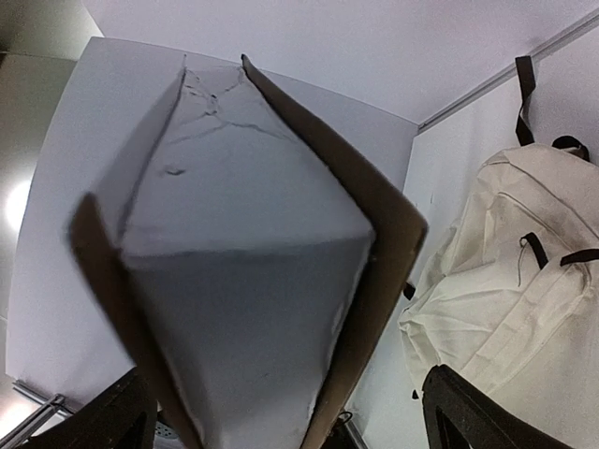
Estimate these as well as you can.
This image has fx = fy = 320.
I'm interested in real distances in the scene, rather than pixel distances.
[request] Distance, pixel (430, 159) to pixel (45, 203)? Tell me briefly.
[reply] Straight-line distance, pixel (430, 159) to pixel (45, 203): 37.9 in.
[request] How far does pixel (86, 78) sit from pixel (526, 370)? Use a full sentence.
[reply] Pixel (86, 78) lies at a distance from pixel (526, 370) of about 42.1 in.
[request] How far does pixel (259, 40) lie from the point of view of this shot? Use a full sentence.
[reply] Pixel (259, 40) is at a depth of 25.2 in.
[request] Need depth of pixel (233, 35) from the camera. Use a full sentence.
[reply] The camera sees pixel (233, 35) at a depth of 25.2 in.
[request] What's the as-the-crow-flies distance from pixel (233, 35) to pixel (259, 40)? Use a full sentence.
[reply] The distance separating pixel (233, 35) and pixel (259, 40) is roughly 2.5 in.
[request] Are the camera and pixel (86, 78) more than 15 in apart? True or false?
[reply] True
